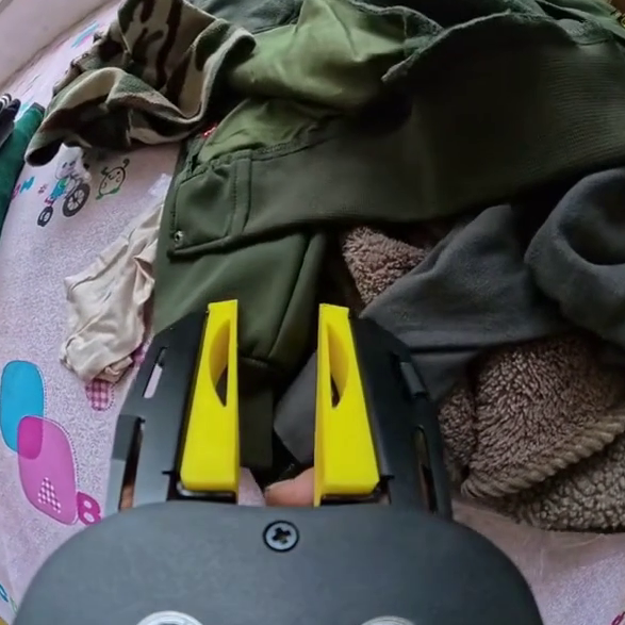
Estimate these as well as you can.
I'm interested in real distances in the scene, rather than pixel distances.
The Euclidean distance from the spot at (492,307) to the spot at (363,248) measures 8.6 centimeters.
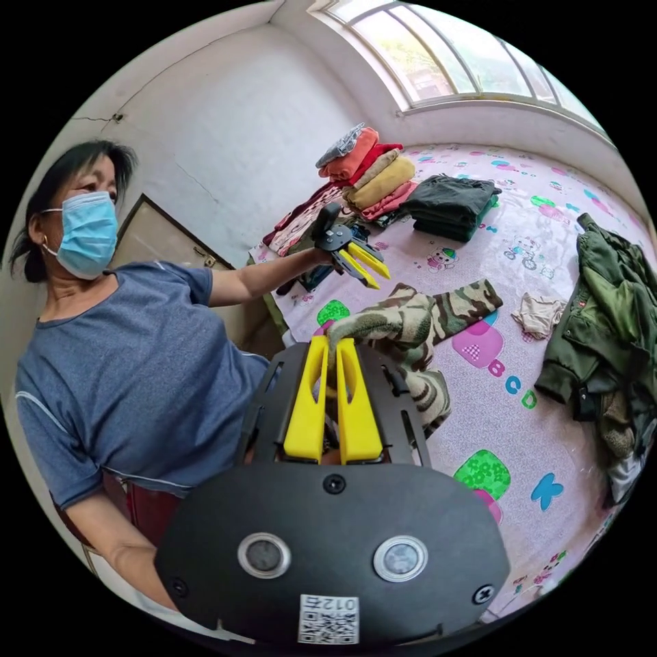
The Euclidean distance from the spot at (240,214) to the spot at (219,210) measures 25.7 centimeters.
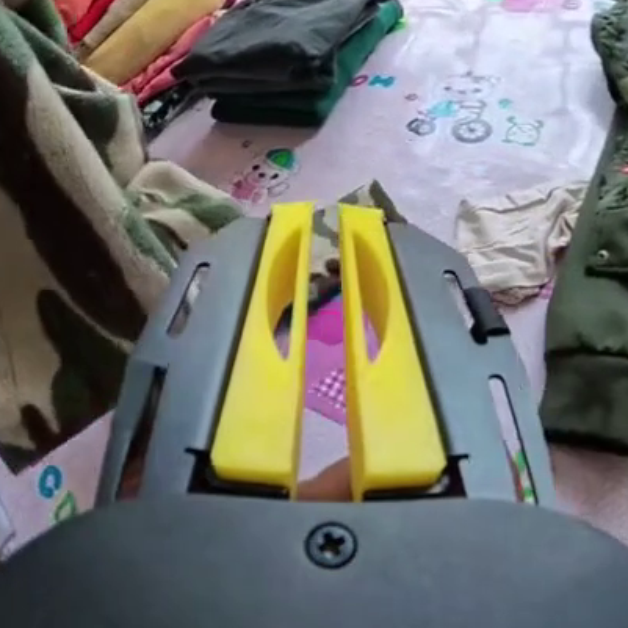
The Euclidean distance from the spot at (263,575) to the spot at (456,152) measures 67.0 centimeters.
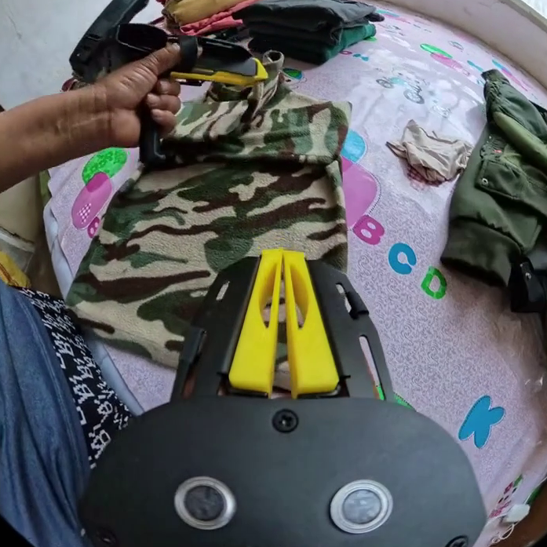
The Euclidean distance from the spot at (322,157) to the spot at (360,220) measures 12.3 centimeters.
